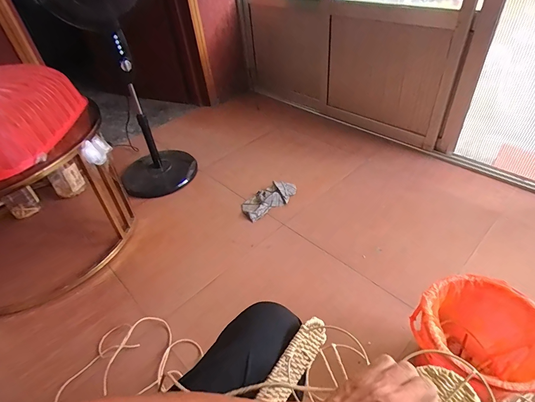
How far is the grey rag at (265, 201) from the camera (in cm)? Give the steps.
Edges: (245, 216), (293, 184)
Real span ≈ 26.0 cm
Span in the image = sqrt((293 - 245)^2 + (216 - 184)^2) = 58 px
Focal length ≈ 320 px
Depth = focal length * real span / span in the image = 320 * 26.0 / 58 = 143.4 cm
